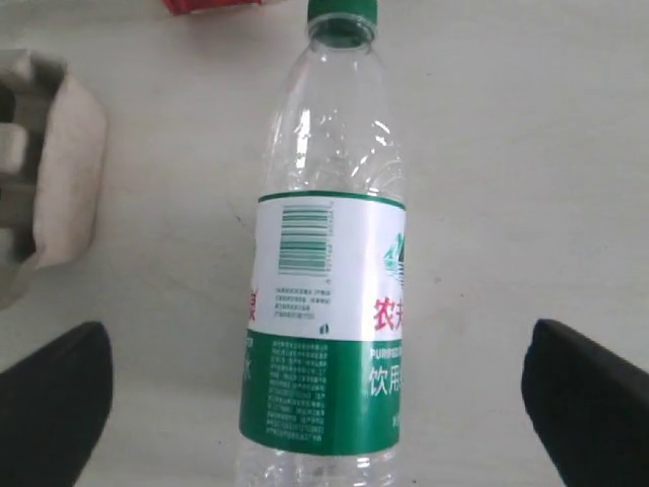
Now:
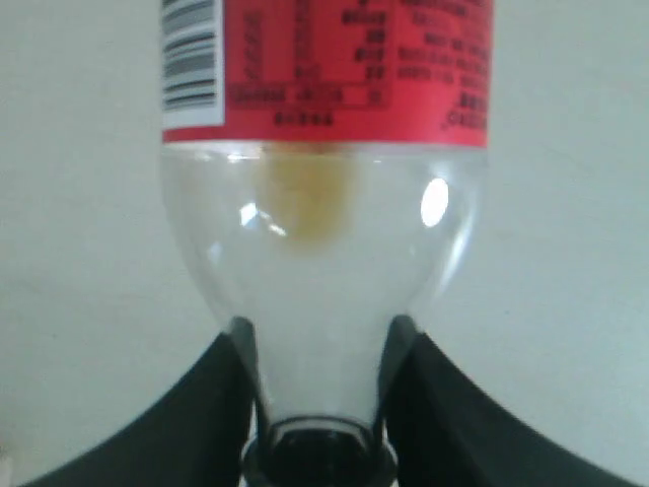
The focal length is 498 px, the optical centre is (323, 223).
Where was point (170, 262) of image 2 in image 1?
out of view
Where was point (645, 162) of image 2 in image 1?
out of view
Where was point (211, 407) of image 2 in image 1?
on the gripper
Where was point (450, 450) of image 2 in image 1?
on the gripper
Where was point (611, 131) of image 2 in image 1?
out of view
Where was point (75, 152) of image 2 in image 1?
out of view
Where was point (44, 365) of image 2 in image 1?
[135, 49]
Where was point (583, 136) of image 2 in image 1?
out of view
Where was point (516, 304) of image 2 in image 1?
out of view
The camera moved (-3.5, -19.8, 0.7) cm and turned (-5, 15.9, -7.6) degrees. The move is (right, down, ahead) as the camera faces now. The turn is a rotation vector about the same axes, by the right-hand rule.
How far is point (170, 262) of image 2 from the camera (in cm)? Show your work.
Same point in image 1: out of view, so can't triangulate
Depth ≈ 23.3 cm
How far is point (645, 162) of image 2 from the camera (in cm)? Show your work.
Same point in image 1: out of view, so can't triangulate
Depth ≈ 28.6 cm
